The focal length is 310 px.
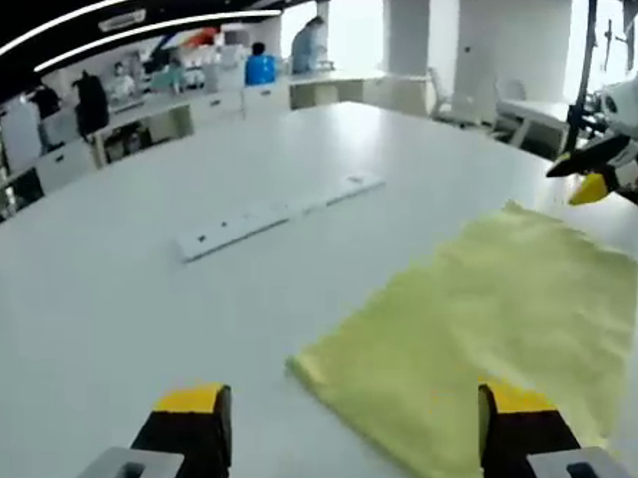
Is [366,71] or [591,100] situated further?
[366,71]

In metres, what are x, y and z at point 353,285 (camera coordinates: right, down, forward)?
(0.029, 0.040, 0.258)

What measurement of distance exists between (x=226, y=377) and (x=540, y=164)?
69.4 centimetres

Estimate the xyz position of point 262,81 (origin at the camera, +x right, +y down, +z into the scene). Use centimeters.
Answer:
(-46.2, -123.0, 213.7)

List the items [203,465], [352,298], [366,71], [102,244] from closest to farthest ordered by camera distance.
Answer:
[203,465], [352,298], [102,244], [366,71]

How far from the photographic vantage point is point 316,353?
0.658 ft

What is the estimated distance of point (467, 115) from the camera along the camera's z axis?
2.827 m

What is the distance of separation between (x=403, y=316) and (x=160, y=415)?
18.4 cm

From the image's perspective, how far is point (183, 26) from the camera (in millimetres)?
4346

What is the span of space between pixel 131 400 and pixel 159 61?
6176mm

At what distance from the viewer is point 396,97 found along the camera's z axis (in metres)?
2.828

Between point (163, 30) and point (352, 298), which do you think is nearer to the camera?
point (352, 298)

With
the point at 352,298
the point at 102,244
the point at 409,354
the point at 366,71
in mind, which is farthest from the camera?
the point at 366,71

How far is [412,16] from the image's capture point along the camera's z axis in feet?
9.925

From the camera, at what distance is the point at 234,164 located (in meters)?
0.531

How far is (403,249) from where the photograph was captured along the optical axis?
296mm

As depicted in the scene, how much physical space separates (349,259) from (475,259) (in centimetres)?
12.3

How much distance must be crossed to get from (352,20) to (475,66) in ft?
7.497

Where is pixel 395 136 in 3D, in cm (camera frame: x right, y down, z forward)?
(16.7, -23.4, 64.6)

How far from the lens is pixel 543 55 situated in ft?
8.514

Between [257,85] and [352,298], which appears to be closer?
[352,298]

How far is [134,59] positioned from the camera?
413.6 cm

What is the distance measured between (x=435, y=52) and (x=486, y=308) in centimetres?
406.3
